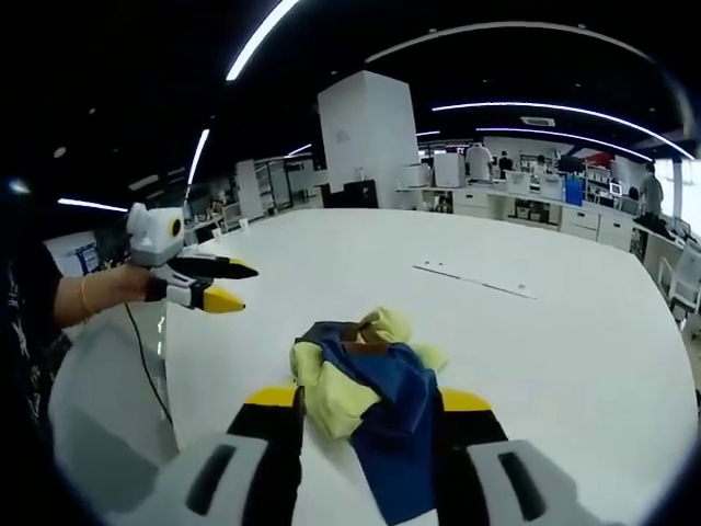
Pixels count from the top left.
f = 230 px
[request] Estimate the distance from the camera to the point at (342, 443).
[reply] Around 18.8 cm.
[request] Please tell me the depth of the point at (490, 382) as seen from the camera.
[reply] The depth is 22.3 cm.
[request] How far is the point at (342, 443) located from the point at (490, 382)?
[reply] That's roughly 17.9 cm.
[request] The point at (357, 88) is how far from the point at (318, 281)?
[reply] Roughly 300.7 cm in a straight line.
